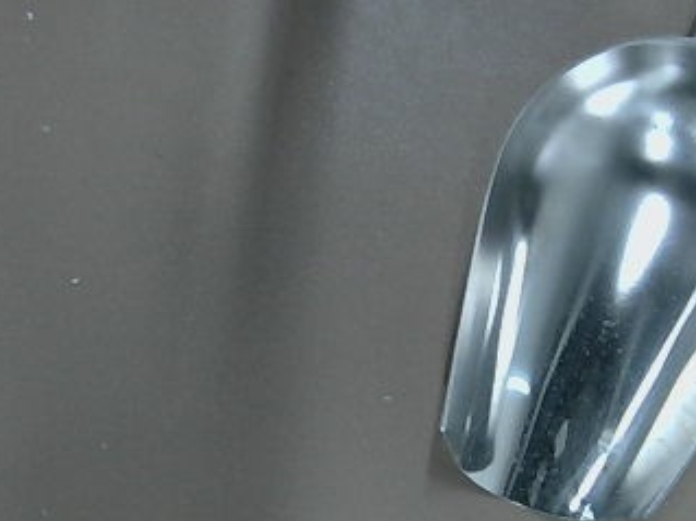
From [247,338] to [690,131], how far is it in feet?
0.493

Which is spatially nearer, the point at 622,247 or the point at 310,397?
the point at 622,247

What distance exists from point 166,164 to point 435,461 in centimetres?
13.1

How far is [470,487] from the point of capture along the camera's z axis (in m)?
0.321

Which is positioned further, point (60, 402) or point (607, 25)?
point (607, 25)

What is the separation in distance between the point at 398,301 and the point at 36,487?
0.131m

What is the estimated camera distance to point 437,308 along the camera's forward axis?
0.330 m

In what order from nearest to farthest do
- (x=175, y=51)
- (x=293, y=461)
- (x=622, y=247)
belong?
(x=622, y=247), (x=293, y=461), (x=175, y=51)

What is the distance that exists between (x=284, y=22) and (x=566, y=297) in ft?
0.434

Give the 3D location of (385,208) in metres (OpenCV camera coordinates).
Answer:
(0.012, -0.017, 0.335)

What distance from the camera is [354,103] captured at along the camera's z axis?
1.117ft

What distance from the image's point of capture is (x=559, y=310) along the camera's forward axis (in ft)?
0.992

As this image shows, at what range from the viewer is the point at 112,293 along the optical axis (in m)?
0.330

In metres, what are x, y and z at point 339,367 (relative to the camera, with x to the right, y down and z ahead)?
(-0.003, 0.035, 0.327)

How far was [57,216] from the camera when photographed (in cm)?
33.3

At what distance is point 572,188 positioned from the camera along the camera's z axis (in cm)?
30.2

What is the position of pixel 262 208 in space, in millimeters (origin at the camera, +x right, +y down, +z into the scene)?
(-28, -17, 335)

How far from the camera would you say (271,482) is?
321 millimetres

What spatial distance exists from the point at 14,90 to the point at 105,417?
11.4cm

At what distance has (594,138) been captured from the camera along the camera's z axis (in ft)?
0.991

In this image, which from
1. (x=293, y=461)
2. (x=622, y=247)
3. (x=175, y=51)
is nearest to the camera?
(x=622, y=247)

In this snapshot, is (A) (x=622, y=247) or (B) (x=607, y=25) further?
(B) (x=607, y=25)

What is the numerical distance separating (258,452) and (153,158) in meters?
0.103
